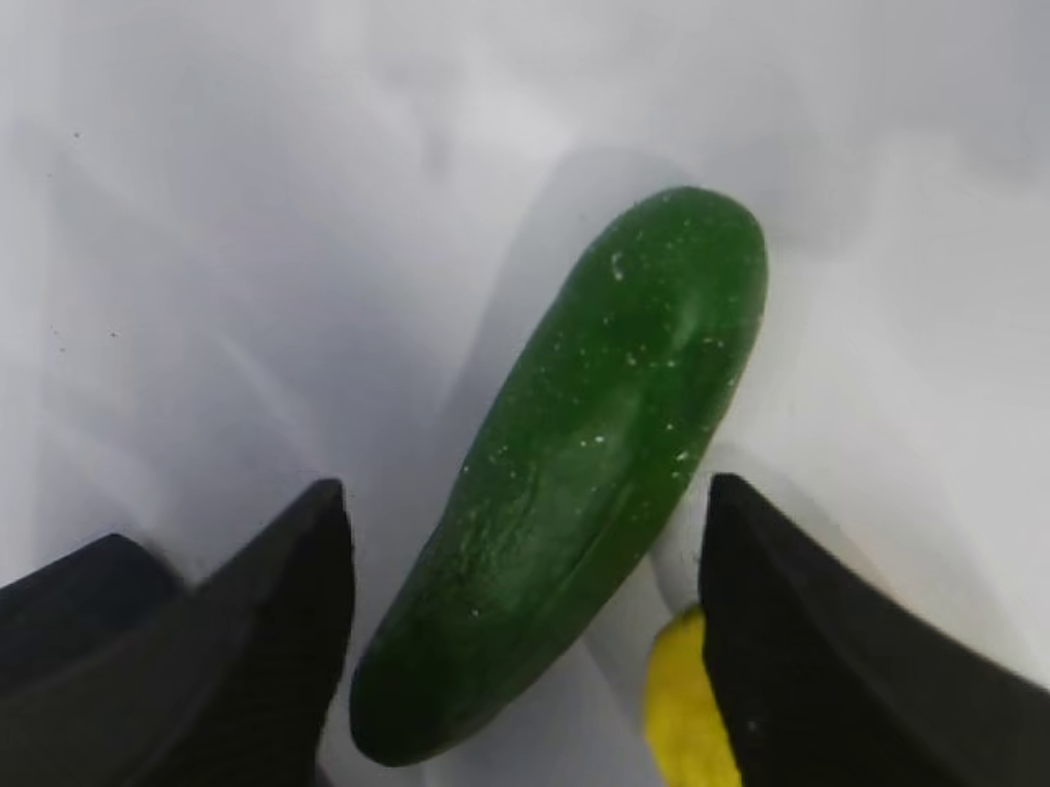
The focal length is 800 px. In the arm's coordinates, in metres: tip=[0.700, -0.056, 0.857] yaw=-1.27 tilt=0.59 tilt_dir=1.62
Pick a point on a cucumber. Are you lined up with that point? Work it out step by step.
Cucumber: at (573, 476)
Going straight down, the gripper lands at: (602, 467)
Offset right in the image ≈ -0.005 m
Offset up in the image ≈ -0.003 m
Image right, in the arm's axes = (cos(yaw), sin(yaw)) = (cos(-1.27), sin(-1.27)) = (0.296, -0.955)
Image up, in the arm's axes = (-sin(yaw), cos(yaw)) = (0.955, 0.296)
Move = offset right × image right + offset up × image up = -0.005 × (0.296, -0.955) + (-0.003) × (0.955, 0.296) = (-0.004, 0.004) m
Target = tip + move = (0.700, -0.056) + (-0.004, 0.004) = (0.696, -0.052) m
Distance to move = √((-0.004)² + 0.004²) = 0.006 m
Lined up (within 0.02 m)? 0.006 < 0.02, so yes
